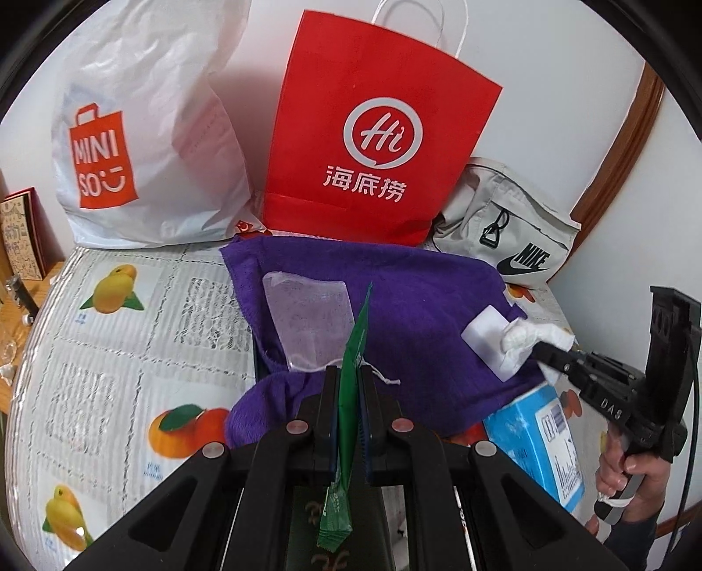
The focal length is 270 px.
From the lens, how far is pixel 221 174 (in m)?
0.229

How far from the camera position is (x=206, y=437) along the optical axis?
166mm

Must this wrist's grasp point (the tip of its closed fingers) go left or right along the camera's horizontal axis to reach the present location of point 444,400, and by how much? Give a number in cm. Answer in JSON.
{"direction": "right", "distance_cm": 9.6}

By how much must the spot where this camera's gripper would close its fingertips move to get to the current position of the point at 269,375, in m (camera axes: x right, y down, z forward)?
(-0.057, 0.017, 0.057)

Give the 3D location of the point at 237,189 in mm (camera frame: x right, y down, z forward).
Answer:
(-125, -131, 269)

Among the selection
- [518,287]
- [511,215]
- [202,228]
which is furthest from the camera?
[518,287]

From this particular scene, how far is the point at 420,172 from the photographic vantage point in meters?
0.279

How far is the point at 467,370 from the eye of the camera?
27.1 centimetres

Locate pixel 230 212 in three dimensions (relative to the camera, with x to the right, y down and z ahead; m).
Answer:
(-0.132, -0.105, 0.272)

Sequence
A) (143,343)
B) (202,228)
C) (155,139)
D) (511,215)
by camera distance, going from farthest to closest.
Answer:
1. (511,215)
2. (202,228)
3. (143,343)
4. (155,139)

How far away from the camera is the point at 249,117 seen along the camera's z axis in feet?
0.887

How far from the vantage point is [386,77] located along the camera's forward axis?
0.625 ft

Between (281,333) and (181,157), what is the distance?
0.173 meters

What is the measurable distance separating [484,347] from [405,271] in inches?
5.39

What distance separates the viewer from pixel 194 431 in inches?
6.51

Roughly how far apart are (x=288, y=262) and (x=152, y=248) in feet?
0.562

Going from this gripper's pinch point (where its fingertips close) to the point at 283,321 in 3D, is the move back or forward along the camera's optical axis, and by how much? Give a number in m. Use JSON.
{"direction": "forward", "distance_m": 0.098}

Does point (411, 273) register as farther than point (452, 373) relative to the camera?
Yes

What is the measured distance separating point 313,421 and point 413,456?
0.112 ft

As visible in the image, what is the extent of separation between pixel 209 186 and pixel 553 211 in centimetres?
52.6

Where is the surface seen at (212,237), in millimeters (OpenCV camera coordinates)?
(-150, -75, 268)

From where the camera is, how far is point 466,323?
31.7cm

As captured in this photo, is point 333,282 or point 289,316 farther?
point 333,282

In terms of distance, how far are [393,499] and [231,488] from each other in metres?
0.178

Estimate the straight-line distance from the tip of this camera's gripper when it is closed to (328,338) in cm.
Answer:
11.2

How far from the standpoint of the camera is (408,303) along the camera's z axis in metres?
0.312

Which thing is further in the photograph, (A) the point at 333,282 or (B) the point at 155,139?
(A) the point at 333,282
